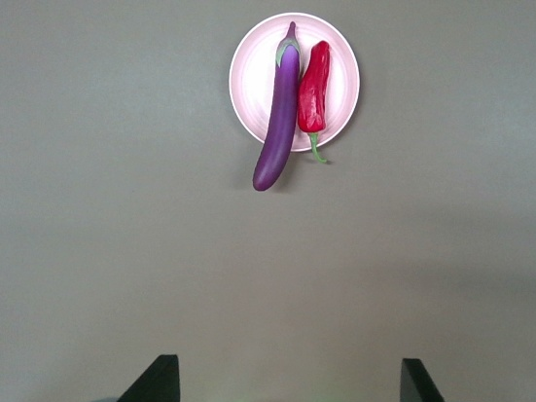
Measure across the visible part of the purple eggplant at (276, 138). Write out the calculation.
Real size ≈ 20.9 cm
Endpoints: (267, 189), (294, 47)
Size in pixels = √((294 − 267)² + (189 − 47)²) = 145 px
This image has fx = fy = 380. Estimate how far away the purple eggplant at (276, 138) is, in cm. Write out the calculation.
Depth = focal length × real size ÷ size in pixels = 380 × 20.9 ÷ 145 = 54.8 cm
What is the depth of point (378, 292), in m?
0.667
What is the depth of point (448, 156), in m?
0.605
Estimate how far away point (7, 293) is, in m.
0.703
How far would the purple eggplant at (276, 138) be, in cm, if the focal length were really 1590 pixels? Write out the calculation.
Depth = focal length × real size ÷ size in pixels = 1590 × 20.9 ÷ 145 = 229.2 cm
